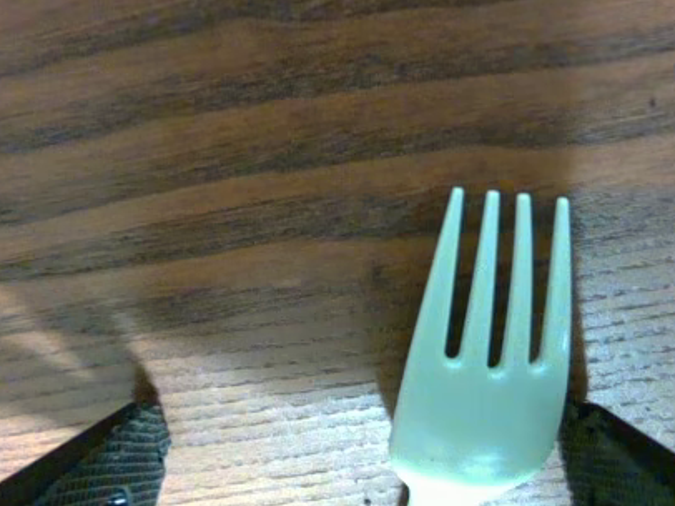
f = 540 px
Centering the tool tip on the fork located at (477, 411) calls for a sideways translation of 19 millimeters to the right.
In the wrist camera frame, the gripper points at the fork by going up.
